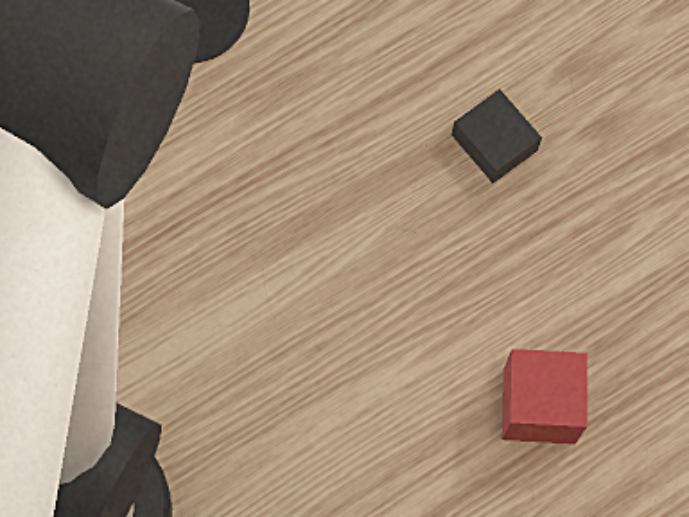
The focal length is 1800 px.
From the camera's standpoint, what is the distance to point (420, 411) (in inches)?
50.34

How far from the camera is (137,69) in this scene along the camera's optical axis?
2.254ft

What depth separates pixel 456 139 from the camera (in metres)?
1.343

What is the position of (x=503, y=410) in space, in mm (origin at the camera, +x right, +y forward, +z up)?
(113, 1275, -108)

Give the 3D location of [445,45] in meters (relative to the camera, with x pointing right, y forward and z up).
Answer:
(0.077, 1.372, 0.162)

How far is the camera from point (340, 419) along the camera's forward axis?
1275mm

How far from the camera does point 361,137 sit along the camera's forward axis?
1.346 metres

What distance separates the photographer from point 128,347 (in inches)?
50.70

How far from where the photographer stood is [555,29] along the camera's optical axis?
1379 mm

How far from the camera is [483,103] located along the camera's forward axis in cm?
132.9
